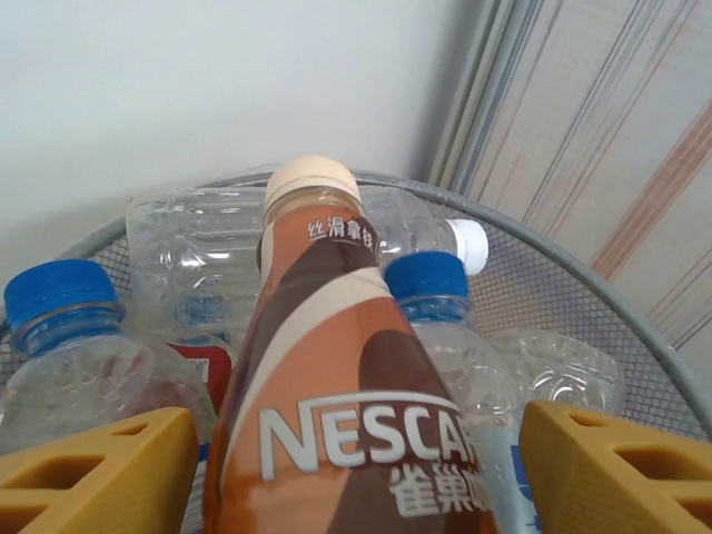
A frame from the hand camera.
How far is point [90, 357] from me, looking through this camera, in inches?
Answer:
4.8 in
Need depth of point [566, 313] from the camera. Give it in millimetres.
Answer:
213 mm
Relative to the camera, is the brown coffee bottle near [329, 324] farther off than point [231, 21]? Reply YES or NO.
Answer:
NO
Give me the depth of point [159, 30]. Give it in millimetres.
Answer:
346 mm
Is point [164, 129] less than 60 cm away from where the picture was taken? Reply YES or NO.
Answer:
YES
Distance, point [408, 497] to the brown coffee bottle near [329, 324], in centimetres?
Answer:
3.3 cm
